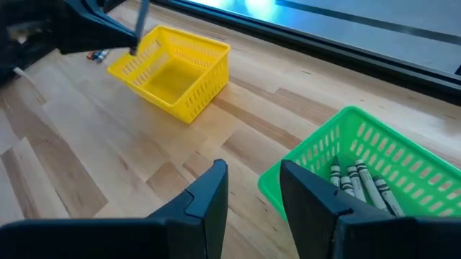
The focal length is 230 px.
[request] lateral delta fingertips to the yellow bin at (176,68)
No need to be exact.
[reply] Around 107 millimeters to the left.
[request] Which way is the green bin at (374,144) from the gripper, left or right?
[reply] Right, no doubt.
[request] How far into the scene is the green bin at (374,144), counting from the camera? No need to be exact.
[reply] Looks like 205 millimeters.
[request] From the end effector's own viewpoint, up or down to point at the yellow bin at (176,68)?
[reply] Up from the camera's view.
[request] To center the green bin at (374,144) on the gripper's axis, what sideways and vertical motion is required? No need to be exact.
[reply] It's 113 millimeters to the right and 29 millimeters down in the gripper's frame.
